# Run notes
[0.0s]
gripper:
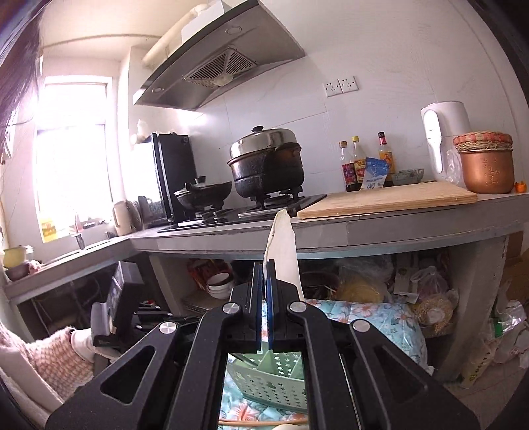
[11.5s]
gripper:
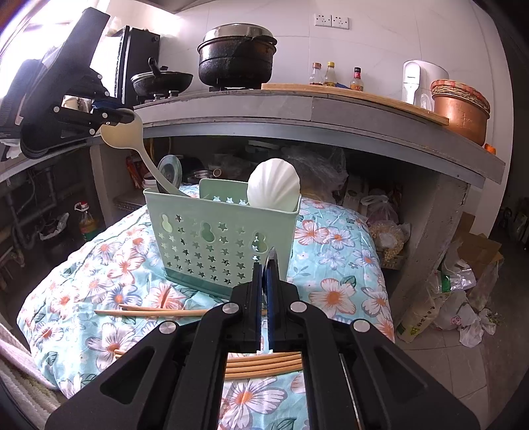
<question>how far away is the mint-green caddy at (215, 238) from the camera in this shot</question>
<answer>214 millimetres</answer>
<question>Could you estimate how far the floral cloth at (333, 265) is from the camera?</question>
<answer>300 millimetres</answer>
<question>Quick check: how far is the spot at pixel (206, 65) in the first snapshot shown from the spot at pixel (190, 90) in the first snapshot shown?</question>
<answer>261 millimetres</answer>
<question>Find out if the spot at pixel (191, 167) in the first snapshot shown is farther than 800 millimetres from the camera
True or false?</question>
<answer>True</answer>
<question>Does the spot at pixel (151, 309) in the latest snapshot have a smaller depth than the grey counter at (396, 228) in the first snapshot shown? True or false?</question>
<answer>True</answer>
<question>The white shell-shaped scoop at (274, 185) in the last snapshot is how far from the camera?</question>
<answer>219 millimetres</answer>
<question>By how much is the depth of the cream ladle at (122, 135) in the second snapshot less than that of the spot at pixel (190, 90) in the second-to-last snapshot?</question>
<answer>817 millimetres</answer>
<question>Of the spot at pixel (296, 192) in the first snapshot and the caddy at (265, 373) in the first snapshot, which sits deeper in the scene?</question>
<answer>The spot at pixel (296, 192) in the first snapshot</answer>
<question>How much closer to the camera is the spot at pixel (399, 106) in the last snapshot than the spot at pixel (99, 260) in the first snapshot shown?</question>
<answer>561 millimetres</answer>
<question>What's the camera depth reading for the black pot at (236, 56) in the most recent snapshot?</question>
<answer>482 millimetres</answer>
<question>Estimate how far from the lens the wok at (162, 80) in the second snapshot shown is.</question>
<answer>628 millimetres</answer>
